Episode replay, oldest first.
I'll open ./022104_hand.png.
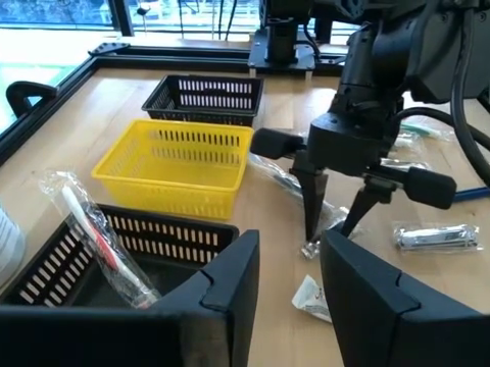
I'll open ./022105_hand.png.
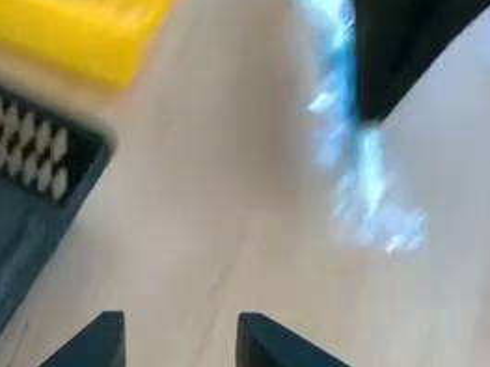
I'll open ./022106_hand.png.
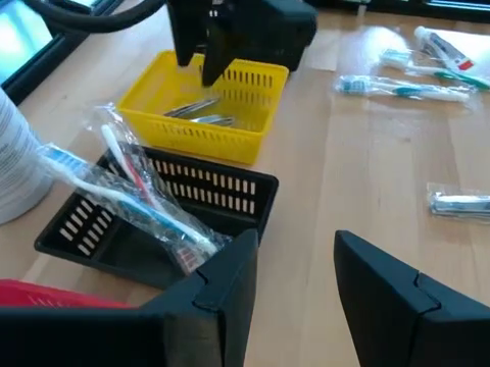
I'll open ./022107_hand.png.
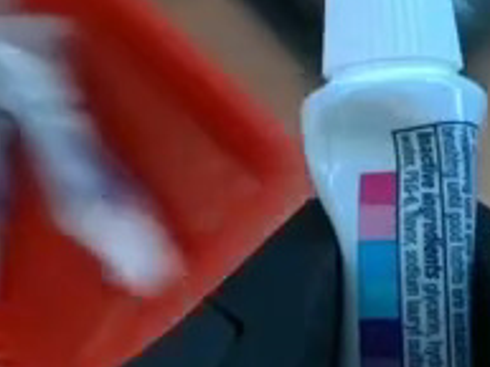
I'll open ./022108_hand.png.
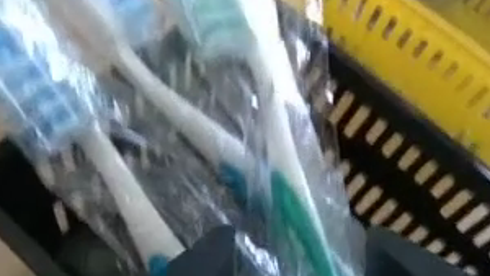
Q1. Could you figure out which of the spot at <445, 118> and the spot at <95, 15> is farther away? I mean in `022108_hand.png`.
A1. the spot at <445, 118>

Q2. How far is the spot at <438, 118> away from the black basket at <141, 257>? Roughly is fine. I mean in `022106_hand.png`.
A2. 366 millimetres

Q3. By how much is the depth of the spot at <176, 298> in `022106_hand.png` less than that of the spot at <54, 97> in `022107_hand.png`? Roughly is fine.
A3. 169 millimetres

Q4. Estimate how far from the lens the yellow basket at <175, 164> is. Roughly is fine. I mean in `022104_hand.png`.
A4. 431 millimetres

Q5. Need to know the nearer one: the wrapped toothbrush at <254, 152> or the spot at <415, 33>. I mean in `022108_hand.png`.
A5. the wrapped toothbrush at <254, 152>

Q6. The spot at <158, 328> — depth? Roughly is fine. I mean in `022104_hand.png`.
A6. 35 millimetres

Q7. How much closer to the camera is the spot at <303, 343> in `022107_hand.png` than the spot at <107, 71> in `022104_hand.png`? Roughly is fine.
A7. 589 millimetres

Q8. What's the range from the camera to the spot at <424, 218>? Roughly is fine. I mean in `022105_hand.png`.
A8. 267 millimetres

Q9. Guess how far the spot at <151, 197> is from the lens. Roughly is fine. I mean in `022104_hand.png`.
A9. 341 millimetres

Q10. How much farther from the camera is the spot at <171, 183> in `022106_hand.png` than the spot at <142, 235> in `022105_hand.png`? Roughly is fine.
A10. 71 millimetres

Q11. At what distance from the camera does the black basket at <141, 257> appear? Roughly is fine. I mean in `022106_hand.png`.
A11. 289 millimetres

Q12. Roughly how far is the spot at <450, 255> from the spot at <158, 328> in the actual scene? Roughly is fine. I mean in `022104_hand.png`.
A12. 367 millimetres

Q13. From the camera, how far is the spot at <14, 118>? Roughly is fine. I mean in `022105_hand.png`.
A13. 203 millimetres

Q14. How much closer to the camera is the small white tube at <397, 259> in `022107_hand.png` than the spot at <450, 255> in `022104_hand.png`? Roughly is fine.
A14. 237 millimetres

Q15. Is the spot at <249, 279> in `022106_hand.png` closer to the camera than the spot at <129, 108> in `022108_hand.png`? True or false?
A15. true

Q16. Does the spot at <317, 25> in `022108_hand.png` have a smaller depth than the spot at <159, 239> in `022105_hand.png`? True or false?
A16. true

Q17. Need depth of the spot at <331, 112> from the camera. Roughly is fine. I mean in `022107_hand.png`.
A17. 93 millimetres

